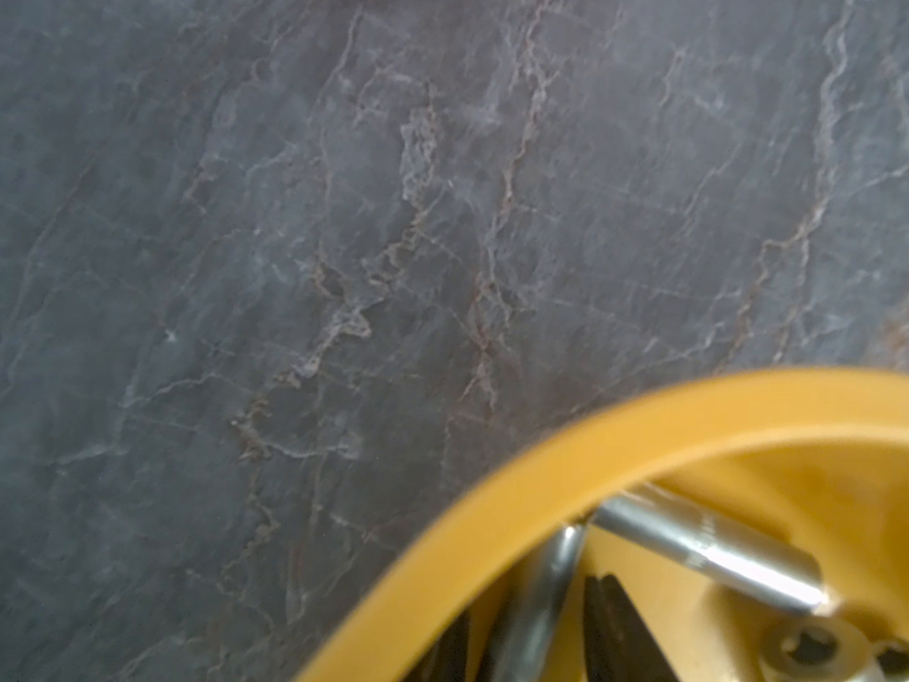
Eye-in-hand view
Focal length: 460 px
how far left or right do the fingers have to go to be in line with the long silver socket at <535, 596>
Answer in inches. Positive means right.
+0.1
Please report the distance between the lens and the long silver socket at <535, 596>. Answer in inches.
3.7
